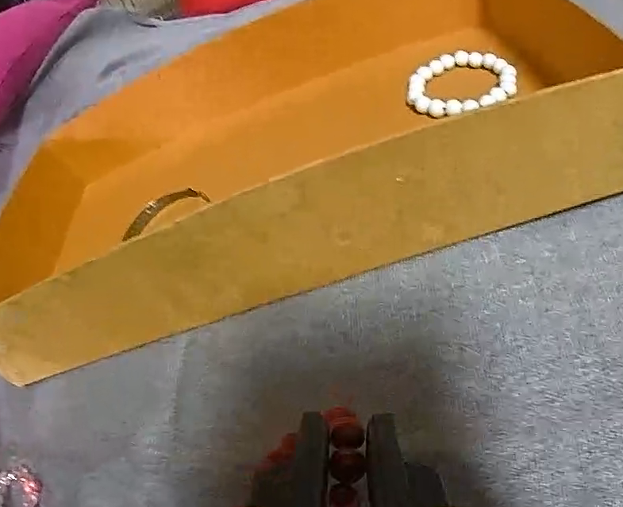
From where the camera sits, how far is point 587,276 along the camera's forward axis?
167 millimetres

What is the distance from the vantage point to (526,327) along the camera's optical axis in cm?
16.4

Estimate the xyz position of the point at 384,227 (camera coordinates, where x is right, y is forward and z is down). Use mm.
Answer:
(28, 188, -10)

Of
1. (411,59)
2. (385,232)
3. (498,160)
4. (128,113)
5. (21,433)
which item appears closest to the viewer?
(498,160)

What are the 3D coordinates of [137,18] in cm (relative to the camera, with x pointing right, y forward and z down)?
(-25.4, 61.9, -34.3)

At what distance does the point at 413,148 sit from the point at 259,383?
0.11m

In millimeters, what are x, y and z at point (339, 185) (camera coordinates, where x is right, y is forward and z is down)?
(10, 172, -24)

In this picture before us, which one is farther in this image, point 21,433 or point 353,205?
point 21,433

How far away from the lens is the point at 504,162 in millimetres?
167

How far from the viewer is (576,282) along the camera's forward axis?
0.547ft

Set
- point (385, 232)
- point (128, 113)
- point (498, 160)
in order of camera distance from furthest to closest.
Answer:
point (128, 113)
point (385, 232)
point (498, 160)

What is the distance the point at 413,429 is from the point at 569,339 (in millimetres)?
64

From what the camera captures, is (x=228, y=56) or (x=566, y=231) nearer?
(x=566, y=231)

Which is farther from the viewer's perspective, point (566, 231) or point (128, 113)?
point (128, 113)

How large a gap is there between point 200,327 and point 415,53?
0.23 metres

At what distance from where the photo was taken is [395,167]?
16.7 centimetres

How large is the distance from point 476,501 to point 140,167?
339 mm

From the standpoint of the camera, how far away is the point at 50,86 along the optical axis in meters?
0.57

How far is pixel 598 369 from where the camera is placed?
0.465 feet

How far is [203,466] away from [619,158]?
8.18 inches

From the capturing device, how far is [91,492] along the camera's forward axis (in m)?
0.19

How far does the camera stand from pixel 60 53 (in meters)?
0.58

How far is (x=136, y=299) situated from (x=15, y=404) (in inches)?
5.59
